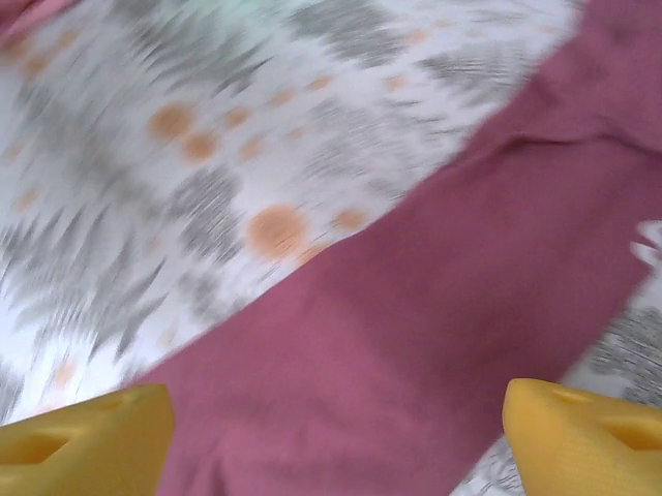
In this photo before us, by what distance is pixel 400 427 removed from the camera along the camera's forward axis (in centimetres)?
22.6

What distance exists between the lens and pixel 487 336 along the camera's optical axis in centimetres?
24.4

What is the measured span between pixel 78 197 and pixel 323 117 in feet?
0.68

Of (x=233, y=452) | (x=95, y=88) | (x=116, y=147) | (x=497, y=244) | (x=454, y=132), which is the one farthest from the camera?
(x=95, y=88)

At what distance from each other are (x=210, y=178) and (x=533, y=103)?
25.4 cm

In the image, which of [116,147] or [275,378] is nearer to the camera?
[275,378]

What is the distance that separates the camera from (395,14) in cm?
37.1

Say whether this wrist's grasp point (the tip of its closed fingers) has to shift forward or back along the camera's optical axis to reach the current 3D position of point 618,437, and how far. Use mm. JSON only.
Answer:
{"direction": "back", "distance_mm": 22}

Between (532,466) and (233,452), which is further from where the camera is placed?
(233,452)

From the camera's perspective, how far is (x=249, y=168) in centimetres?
31.5

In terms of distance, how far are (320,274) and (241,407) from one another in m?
0.09

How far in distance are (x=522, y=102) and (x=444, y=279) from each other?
15.9 cm

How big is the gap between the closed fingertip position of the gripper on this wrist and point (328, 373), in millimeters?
152

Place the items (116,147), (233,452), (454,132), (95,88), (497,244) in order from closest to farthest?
(233,452) < (497,244) < (454,132) < (116,147) < (95,88)

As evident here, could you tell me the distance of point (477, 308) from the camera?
0.25 meters

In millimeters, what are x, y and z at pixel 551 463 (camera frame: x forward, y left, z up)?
(76, -41, -41)

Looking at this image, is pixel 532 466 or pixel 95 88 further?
pixel 95 88

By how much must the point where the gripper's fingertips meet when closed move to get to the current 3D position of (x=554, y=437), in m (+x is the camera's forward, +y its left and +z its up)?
(-0.019, -0.040, 0.000)

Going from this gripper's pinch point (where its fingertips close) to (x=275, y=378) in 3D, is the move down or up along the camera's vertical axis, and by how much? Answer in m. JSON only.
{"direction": "down", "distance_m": 0.044}

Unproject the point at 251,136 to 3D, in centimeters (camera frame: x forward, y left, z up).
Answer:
(32.9, 6.7, 9.0)

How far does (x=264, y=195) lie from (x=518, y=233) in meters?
0.18

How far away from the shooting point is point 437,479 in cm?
21.4

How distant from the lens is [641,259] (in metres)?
0.26

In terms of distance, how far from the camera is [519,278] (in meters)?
0.26

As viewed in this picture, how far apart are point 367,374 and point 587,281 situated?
0.15 m

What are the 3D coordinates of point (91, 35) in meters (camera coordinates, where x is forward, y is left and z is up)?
(0.403, 0.245, 0.215)

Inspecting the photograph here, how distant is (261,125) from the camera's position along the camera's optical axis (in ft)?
1.09
